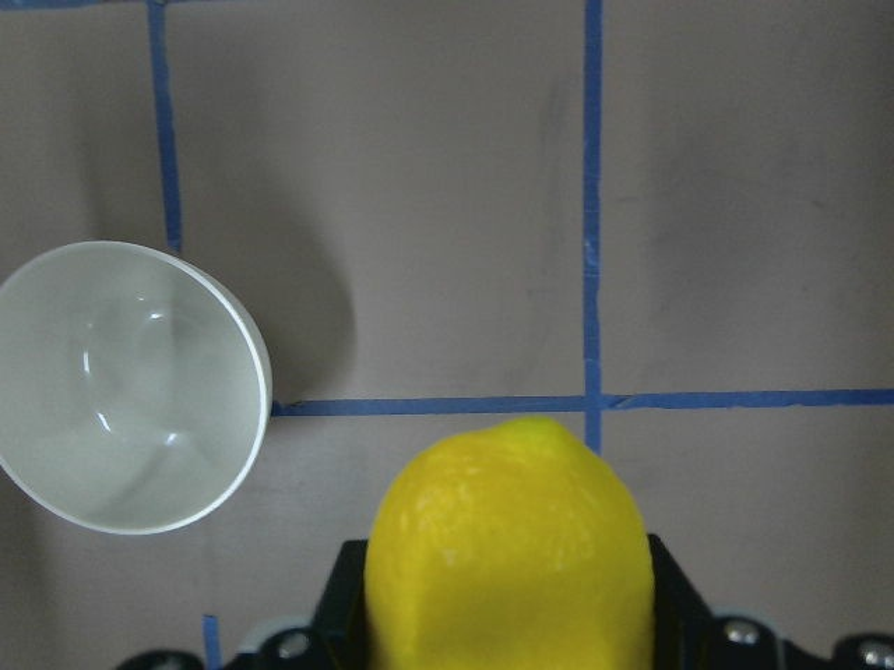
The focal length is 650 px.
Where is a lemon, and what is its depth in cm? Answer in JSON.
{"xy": [510, 559], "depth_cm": 13.5}
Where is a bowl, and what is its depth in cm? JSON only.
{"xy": [134, 362], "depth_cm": 39.9}
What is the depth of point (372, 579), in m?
0.142
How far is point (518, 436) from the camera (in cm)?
15.8
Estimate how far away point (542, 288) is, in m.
0.382
